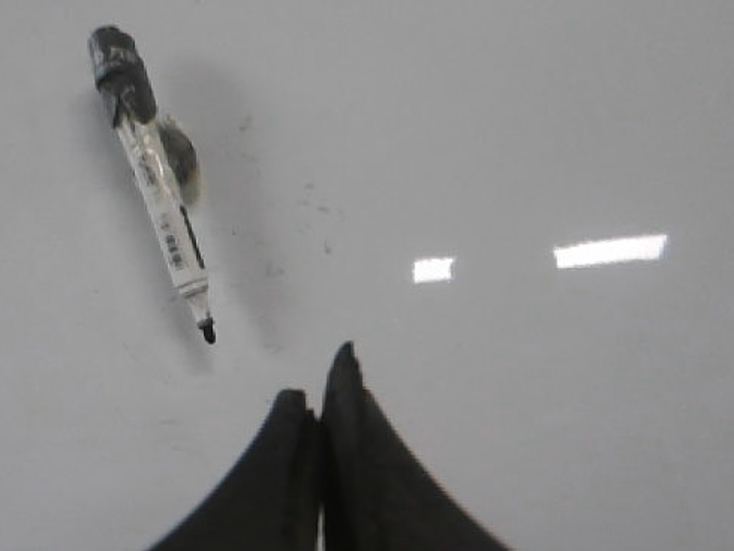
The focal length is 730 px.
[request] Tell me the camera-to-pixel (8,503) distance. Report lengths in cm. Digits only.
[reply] 32.2
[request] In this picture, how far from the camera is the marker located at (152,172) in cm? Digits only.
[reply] 30.4
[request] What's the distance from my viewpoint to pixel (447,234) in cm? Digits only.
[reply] 32.8
